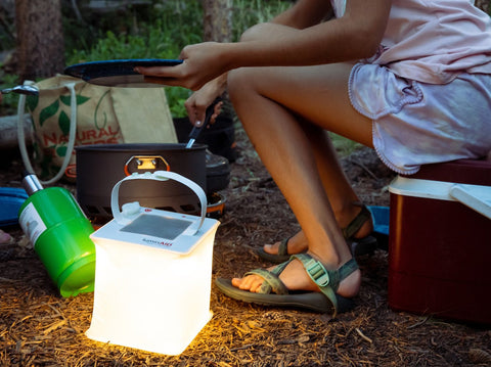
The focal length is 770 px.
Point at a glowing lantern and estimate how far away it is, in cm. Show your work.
Location: (153, 274)
Opposite edges: (141, 348), (168, 172)
Span in pixels = √((168 - 141)² + (348 - 172)²) = 178 px
True span ≈ 26.3 cm
Distance from the camera = focal length × true span / span in pixels = 770 × 26.3 / 178 = 113.8 cm
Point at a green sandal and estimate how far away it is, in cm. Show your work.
Location: (297, 297)
Opposite edges: (218, 288), (357, 268)
Span in pixels = √((357 - 218)² + (288 - 268)²) = 140 px
True span ≈ 23.3 cm
Distance from the camera = focal length × true span / span in pixels = 770 × 23.3 / 140 = 128.2 cm
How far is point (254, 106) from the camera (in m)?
1.32
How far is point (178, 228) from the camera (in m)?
1.16
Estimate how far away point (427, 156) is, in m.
1.21
